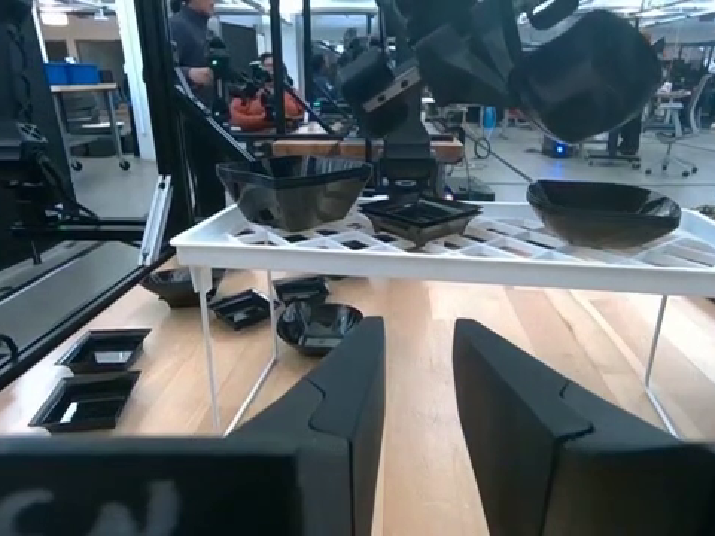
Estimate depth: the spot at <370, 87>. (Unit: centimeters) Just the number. 35.7
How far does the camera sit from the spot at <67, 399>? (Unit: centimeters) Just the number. 38.7
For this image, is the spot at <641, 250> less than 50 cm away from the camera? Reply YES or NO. YES
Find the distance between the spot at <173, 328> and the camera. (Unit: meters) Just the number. 0.509
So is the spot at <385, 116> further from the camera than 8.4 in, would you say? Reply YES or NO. YES
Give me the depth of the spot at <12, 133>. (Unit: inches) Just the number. 28.2
